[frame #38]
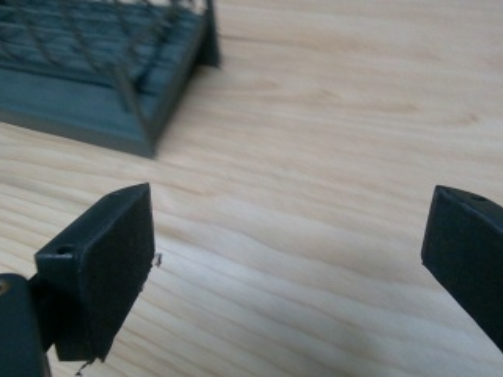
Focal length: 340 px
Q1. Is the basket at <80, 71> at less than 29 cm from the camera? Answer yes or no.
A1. Yes

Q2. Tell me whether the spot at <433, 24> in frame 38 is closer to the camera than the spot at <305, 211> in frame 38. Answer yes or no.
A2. No

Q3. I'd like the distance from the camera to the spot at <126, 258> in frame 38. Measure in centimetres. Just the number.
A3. 7.8

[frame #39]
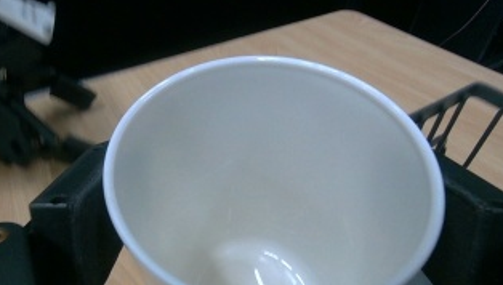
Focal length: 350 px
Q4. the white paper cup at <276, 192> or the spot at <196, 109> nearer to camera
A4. spot at <196, 109>

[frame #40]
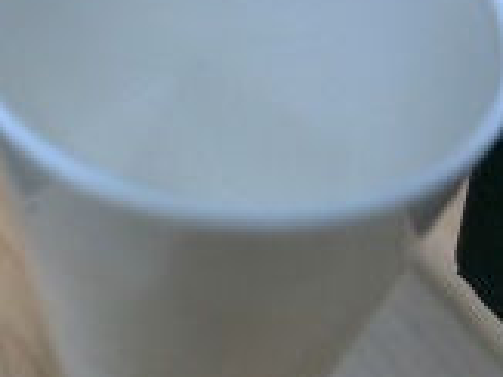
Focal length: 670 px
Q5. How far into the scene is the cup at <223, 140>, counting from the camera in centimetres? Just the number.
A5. 14.2

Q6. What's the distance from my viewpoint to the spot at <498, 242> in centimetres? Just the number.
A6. 9.3

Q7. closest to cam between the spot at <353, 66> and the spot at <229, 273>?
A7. spot at <229, 273>

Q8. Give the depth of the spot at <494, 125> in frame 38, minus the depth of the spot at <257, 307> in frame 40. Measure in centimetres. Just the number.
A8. 9.1

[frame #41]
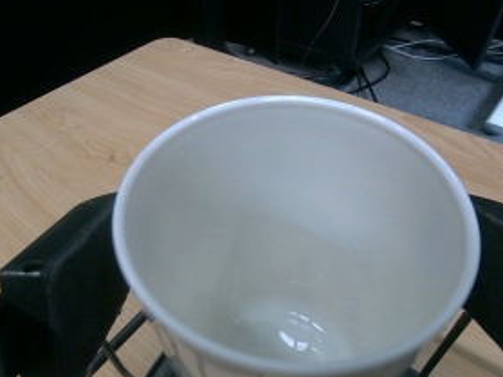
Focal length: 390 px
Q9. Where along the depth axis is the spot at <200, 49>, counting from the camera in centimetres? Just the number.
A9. 46.3

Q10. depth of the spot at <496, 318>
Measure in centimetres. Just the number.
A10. 7.7

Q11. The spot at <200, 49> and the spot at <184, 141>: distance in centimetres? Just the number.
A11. 40.7

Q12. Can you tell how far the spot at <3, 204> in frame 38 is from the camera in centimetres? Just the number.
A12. 17.4

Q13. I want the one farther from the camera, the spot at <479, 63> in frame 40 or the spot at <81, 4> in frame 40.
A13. spot at <81, 4> in frame 40

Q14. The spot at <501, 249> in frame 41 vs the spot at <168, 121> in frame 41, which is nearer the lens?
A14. spot at <501, 249> in frame 41

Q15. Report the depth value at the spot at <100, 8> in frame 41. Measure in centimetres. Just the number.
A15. 99.1

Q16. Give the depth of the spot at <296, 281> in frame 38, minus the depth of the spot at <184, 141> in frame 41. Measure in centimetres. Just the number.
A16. 4.9

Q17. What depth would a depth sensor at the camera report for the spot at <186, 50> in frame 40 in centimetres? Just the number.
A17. 13.1

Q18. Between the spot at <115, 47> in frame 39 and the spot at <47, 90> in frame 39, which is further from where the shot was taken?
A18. spot at <115, 47> in frame 39

